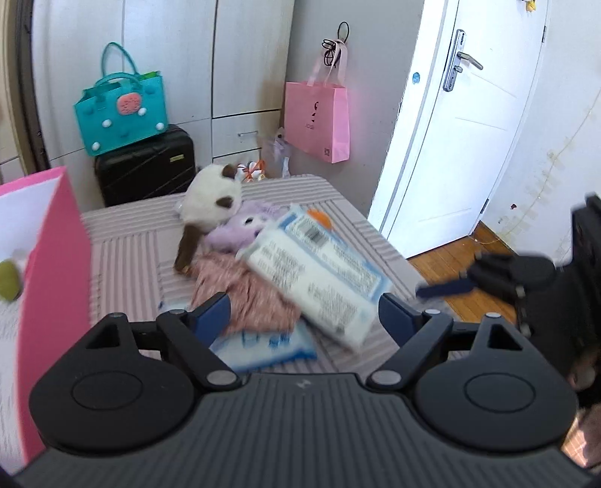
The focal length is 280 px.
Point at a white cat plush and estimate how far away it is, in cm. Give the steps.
Location: (210, 202)
Endpoints: (178, 244), (237, 165)
Apparent size = √((237 − 178)² + (244 − 165)²) = 99 px
Real size ≈ 11.1 cm
Depth = focal length × real size ÷ apparent size = 280 × 11.1 ÷ 99 = 31.4 cm
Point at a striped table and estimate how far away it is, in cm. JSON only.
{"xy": [127, 240], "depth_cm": 29.4}
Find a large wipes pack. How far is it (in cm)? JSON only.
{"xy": [315, 270], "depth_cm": 25.7}
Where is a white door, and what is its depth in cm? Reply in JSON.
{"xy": [462, 112], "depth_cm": 81.9}
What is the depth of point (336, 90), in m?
0.79
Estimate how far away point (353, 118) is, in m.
0.87
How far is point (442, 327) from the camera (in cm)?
8.7
